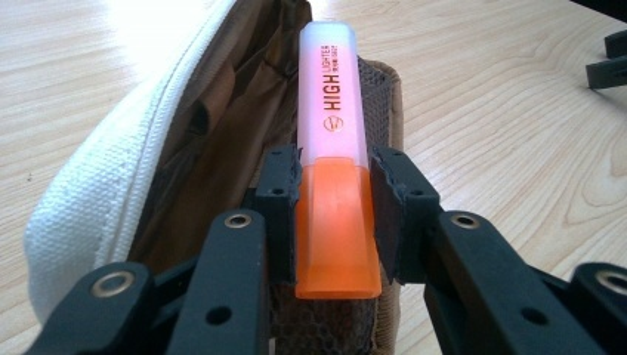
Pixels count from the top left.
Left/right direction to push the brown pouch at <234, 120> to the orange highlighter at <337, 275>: right.
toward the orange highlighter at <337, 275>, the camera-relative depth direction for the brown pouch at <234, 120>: closer
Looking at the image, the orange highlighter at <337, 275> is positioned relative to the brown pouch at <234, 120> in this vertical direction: down.
